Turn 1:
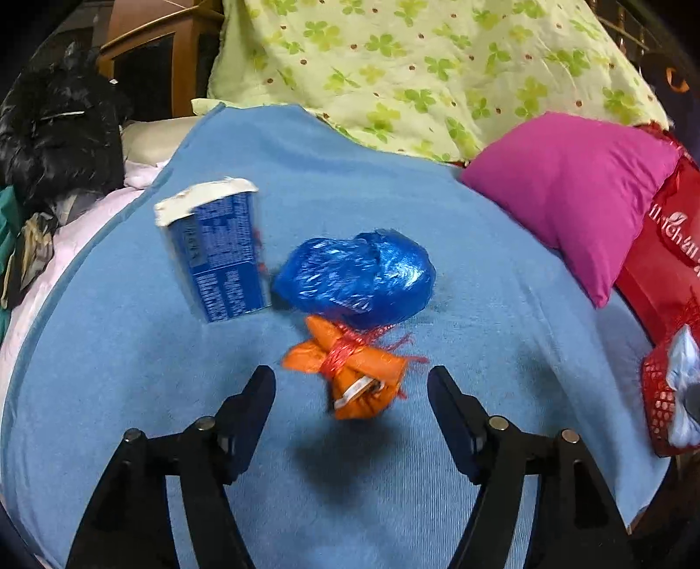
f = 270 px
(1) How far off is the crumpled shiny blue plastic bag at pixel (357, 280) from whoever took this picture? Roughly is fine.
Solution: 15 cm
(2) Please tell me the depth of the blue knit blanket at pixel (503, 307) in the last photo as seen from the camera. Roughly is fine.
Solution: 22 cm
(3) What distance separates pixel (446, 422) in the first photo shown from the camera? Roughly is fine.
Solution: 9 cm
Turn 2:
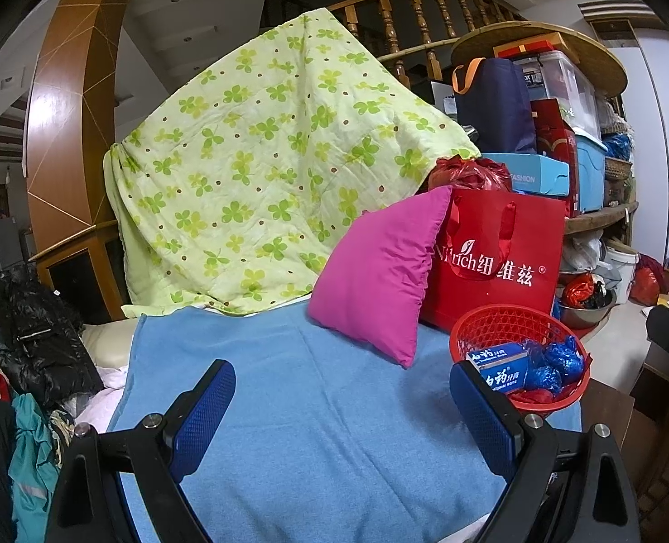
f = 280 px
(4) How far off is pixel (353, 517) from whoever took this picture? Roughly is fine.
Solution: 25 cm
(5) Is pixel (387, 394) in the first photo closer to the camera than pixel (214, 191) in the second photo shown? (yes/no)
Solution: Yes
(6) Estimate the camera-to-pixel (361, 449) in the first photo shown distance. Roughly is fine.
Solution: 13 cm
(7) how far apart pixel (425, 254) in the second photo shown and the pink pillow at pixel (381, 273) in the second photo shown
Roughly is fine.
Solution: 10 cm
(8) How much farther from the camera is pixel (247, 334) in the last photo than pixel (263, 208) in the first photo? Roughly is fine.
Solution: 45 cm
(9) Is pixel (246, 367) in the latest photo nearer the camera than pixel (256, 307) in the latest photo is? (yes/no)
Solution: Yes
